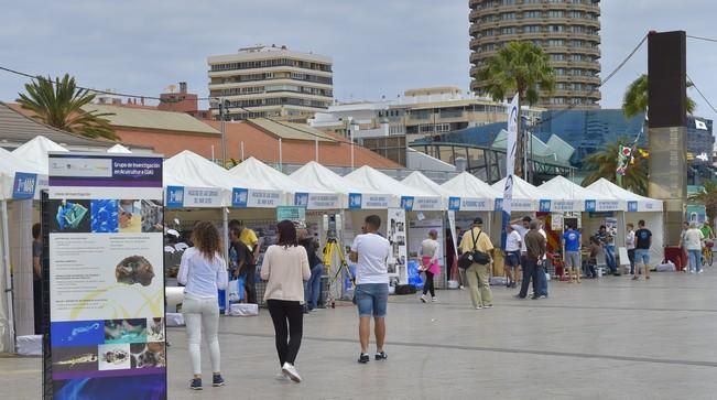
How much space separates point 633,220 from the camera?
1481 inches

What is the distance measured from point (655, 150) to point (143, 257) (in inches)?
1357

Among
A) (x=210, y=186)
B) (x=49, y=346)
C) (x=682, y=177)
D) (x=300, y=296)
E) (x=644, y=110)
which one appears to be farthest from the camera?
(x=644, y=110)

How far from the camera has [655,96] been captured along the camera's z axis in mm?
40469

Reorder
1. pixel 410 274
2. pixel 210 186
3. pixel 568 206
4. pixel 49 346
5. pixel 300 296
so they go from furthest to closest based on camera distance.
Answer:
1. pixel 568 206
2. pixel 410 274
3. pixel 210 186
4. pixel 300 296
5. pixel 49 346

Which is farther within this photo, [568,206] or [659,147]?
[659,147]

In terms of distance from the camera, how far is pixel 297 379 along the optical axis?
1088 centimetres

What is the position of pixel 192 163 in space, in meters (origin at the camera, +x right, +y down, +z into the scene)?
(-3.19, -0.70, 21.16)

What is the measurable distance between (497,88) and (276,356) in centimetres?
3967

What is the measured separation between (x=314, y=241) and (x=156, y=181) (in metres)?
13.0

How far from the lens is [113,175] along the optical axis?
852cm

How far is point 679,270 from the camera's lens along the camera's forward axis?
118ft

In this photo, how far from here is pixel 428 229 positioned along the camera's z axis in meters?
27.7

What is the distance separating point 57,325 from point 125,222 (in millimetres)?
937

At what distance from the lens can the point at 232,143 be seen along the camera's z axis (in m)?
67.2

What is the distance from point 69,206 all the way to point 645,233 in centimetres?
2393

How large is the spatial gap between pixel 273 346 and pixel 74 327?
6.45 m

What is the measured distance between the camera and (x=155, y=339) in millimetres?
8719

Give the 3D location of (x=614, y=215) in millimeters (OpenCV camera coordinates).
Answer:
(8258, 498, 35594)

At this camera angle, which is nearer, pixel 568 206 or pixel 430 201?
pixel 430 201

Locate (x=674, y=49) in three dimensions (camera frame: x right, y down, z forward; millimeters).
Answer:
(11597, -5536, 40406)

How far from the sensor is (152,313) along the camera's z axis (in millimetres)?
8672

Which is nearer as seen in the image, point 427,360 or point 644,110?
point 427,360
